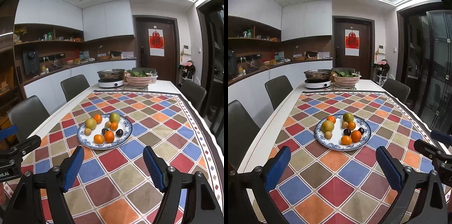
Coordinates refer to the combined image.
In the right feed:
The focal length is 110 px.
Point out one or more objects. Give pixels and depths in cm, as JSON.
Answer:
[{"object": "induction cooker", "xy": [317, 83], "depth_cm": 85.3}, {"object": "blue-patterned white plate", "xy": [333, 145], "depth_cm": 33.4}]

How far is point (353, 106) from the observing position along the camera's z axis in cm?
61.6

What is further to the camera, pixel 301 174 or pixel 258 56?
pixel 258 56

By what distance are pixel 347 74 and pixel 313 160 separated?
88.9 cm

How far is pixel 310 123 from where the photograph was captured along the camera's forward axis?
457mm

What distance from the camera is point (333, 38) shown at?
1859mm

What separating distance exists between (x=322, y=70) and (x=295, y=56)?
1365 mm

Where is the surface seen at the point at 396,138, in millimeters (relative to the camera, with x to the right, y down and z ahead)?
(232, 105, 379)

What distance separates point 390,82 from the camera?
0.960 m

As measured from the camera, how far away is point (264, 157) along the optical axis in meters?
0.270

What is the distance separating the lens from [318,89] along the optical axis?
895 millimetres

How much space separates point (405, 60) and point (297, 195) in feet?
7.590

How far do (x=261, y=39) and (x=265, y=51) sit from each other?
0.470 m

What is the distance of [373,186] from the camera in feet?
0.712

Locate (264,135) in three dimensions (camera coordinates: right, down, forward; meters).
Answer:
(-0.326, 0.098, 0.367)

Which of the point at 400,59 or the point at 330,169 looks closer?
the point at 330,169

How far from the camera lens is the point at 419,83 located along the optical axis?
4.388ft

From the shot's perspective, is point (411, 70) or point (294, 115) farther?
point (411, 70)
